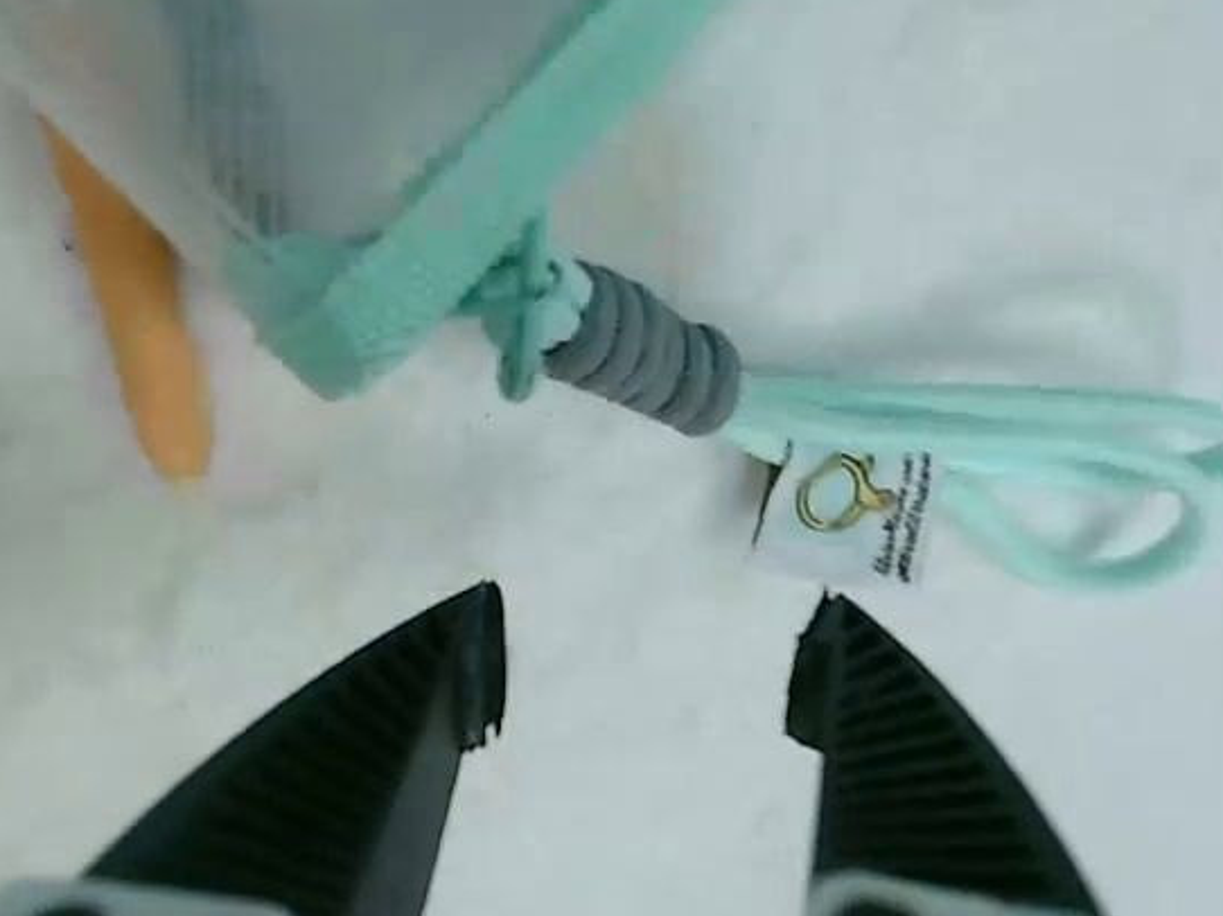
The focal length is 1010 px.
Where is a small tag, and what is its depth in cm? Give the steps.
Pixel: (847, 515)
Opposite edges: (763, 509), (927, 522)
Apparent size = sqrt((927 - 763)**2 + (522 - 509)**2) = 165 px
Physical size ~ 2.9 cm
Distance = focal length * physical size / apparent size = 1010 * 2.9 / 165 = 17.8 cm
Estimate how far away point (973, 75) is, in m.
0.163
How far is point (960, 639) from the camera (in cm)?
19.8
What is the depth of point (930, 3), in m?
0.158
